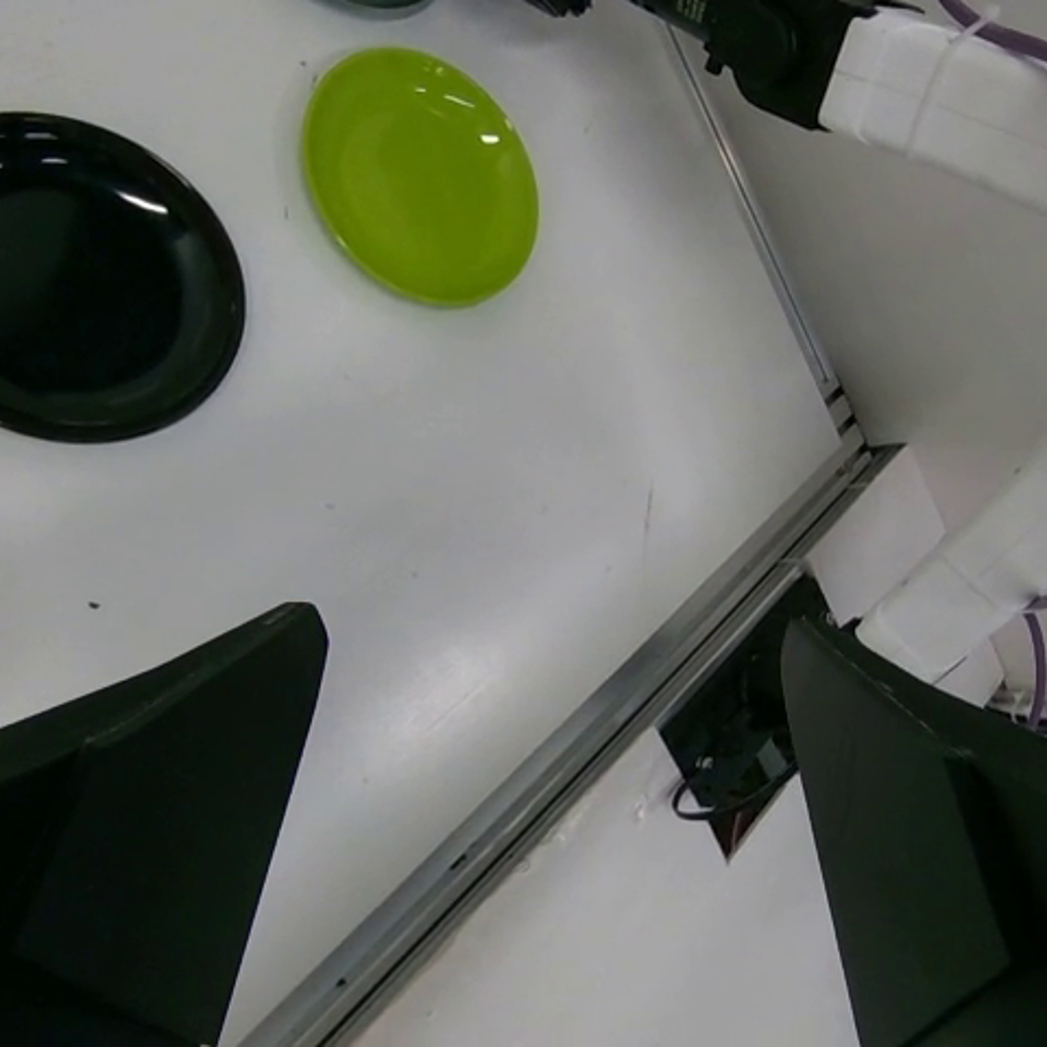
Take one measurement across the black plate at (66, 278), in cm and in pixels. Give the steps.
True span ≈ 14.7 cm
Edge pixels: (64, 118), (64, 439)
Span in pixels = 439 - 118 = 321 px
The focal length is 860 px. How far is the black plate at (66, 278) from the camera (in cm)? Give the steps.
Depth = focal length * true span / span in pixels = 860 * 14.7 / 321 = 39.4 cm
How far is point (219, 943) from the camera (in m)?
0.111
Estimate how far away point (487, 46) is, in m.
0.549
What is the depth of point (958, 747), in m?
0.085
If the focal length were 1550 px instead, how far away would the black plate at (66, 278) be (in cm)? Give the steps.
Depth = focal length * true span / span in pixels = 1550 * 14.7 / 321 = 71.0 cm
